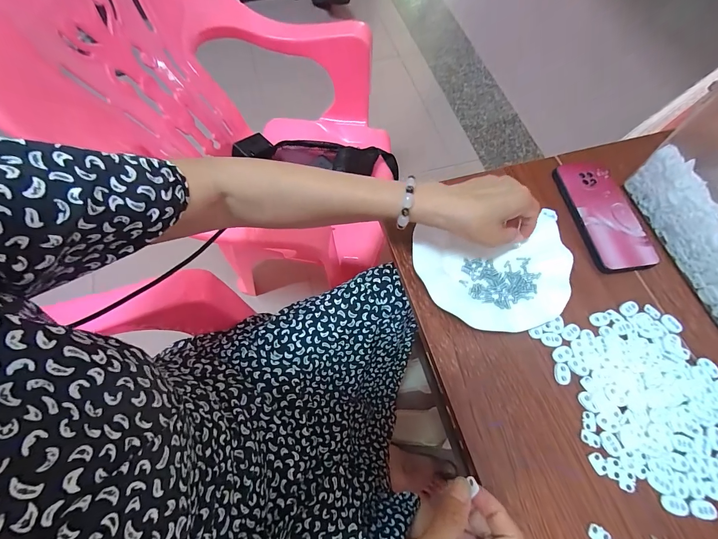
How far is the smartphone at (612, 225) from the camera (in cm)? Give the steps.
Edge pixels: (576, 163), (632, 270)
True size parallel to the image plane: about 16.4 cm
Size in the image = sqrt((632 - 576)^2 + (270 - 163)^2) = 121 px
Focal length: about 320 px
Depth = focal length * true size / size in the image = 320 * 16.4 / 121 = 43.4 cm
